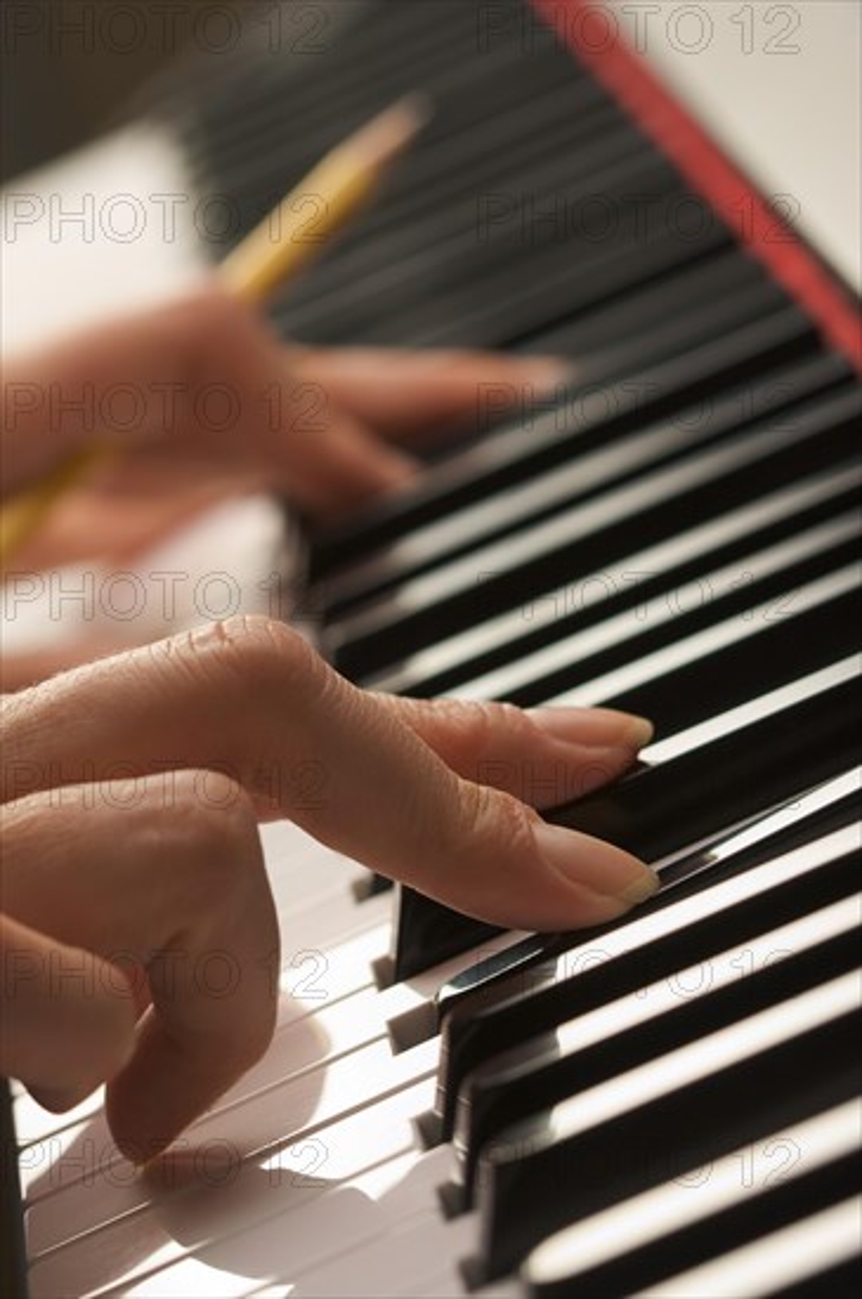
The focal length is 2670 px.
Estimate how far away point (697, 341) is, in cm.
36.8
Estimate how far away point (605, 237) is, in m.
0.399
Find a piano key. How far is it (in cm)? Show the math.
Pixel: (593, 532)
Opposite edges: (338, 650), (858, 409)
Size in the image = √((858 - 338)² + (650 - 409)²) = 573 px
True size ≈ 7.5 cm
Depth = focal length · true size / size in the image = 2670 · 7.5 / 573 = 34.9 cm
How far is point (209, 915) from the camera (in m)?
0.274
